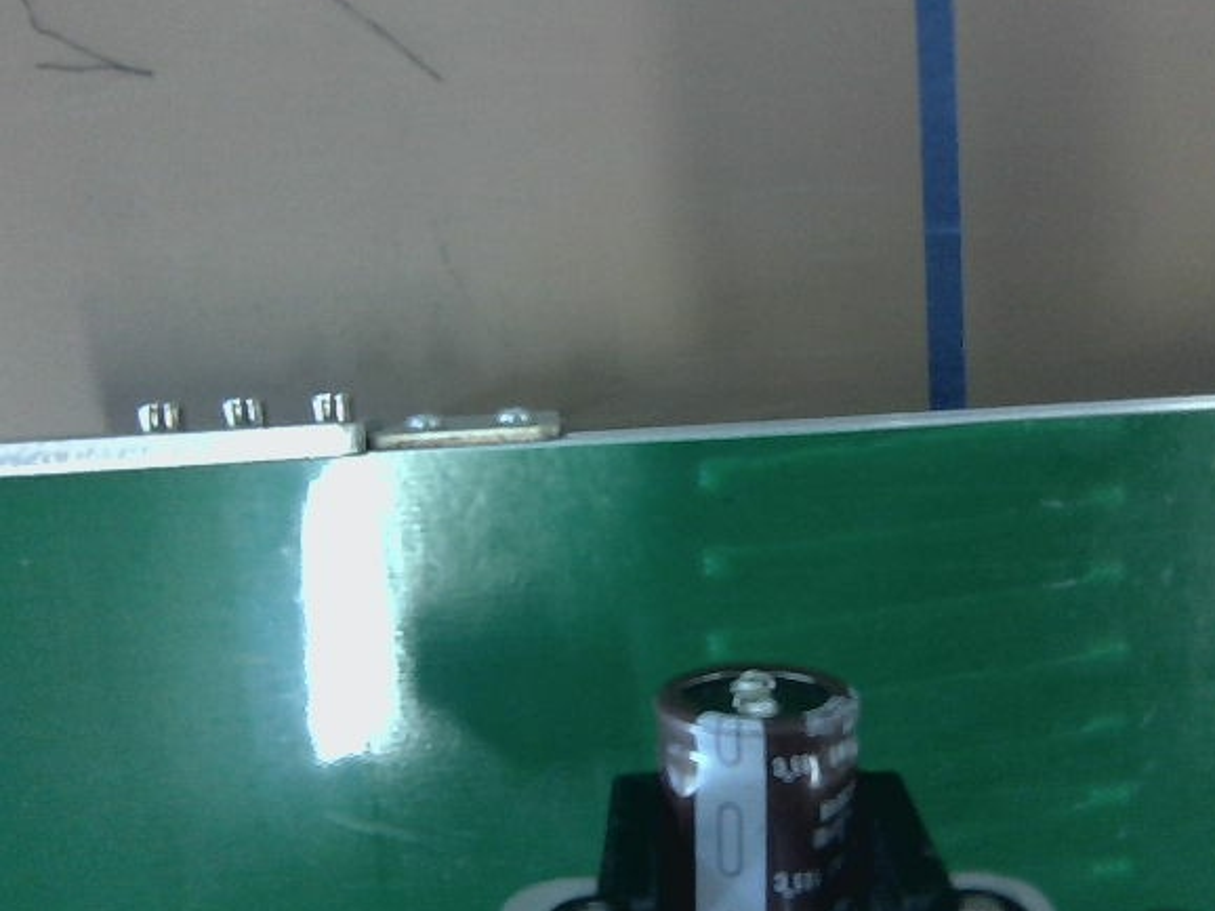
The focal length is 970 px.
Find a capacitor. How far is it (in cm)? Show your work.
Location: (759, 743)
Edges: (667, 825), (850, 825)
Size in pixels = 850 - 667 = 183 px
Actual size ≈ 2.6 cm
Distance from the camera = focal length * actual size / size in pixels = 970 * 2.6 / 183 = 13.8 cm
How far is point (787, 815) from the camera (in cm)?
13.4
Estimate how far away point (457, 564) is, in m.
0.168
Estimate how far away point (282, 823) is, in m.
0.168
